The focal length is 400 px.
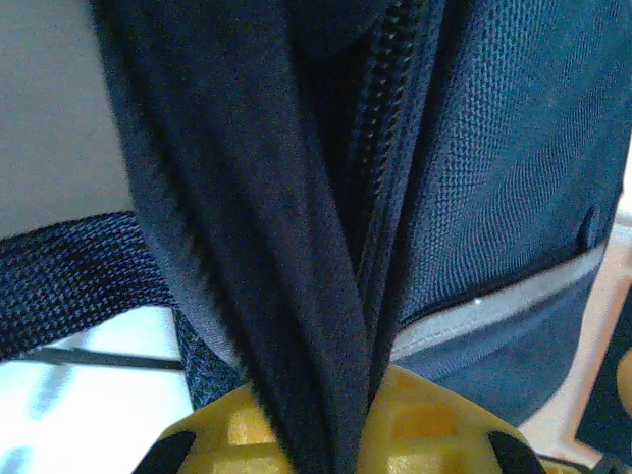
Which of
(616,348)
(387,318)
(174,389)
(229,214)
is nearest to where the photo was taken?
(229,214)

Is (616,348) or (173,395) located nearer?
(173,395)

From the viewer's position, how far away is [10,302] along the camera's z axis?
0.079m

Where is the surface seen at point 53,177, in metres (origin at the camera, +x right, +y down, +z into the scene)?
(-0.054, -0.012, 0.083)

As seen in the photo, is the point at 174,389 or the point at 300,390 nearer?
the point at 300,390

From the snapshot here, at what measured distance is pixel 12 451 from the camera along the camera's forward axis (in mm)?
92

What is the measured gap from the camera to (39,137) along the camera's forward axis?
0.259 feet

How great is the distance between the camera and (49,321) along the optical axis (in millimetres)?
85

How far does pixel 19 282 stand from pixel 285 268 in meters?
0.058

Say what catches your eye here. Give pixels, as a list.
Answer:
- zip (386, 126)

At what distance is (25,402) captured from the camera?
0.299 feet

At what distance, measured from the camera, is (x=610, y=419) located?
686 mm

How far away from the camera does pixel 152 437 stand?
0.122m

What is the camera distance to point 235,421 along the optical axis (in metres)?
0.069

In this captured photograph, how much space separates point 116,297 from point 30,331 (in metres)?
0.018

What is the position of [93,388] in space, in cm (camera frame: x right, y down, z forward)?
(-5.7, 3.9, 10.3)

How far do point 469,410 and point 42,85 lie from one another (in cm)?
9.9

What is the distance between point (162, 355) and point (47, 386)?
0.029m
